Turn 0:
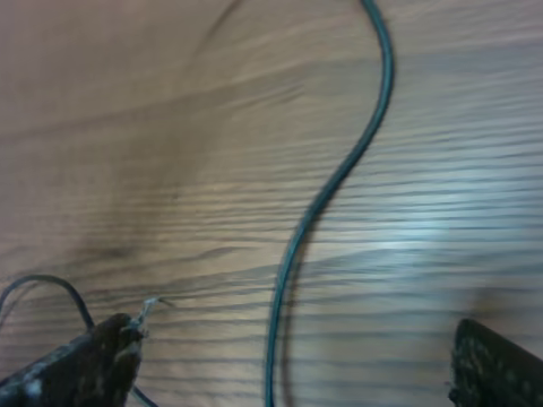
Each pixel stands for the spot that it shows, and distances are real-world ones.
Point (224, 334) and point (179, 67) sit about 6.6 inches from each other.
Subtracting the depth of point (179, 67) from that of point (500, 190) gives -3.8 inches.
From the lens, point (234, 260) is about 7.9 inches away.
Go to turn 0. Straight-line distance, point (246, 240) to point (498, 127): 5.2 inches.
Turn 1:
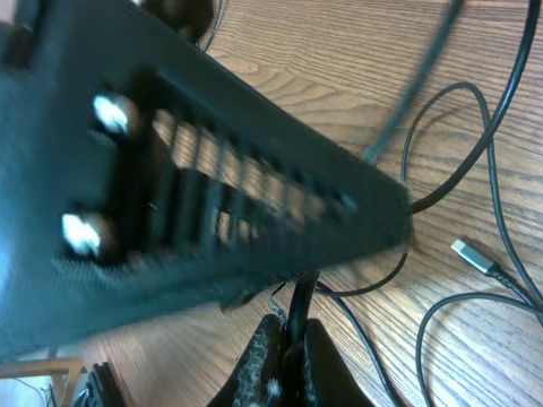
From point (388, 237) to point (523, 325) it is 7.3 inches.
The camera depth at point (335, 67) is 13.8 inches.
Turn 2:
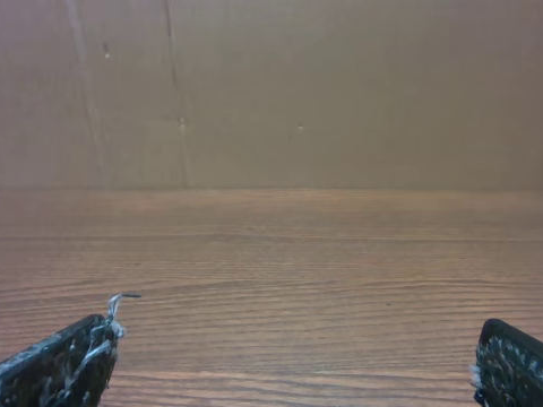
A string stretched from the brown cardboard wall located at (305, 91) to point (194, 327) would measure 15.1 inches.
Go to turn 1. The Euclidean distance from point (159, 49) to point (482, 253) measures 9.3 inches.
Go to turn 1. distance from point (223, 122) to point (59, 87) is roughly 1.1 inches
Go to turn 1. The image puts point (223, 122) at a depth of 3.0 inches.
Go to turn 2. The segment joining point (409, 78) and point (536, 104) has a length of 8.4 inches.
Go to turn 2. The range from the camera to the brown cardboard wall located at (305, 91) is 22.5 inches.
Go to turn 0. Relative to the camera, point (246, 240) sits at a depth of 7.8 inches.
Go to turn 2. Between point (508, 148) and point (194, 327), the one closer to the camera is point (194, 327).
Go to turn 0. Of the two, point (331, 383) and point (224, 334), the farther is point (224, 334).
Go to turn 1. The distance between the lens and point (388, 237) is 3.4 inches.
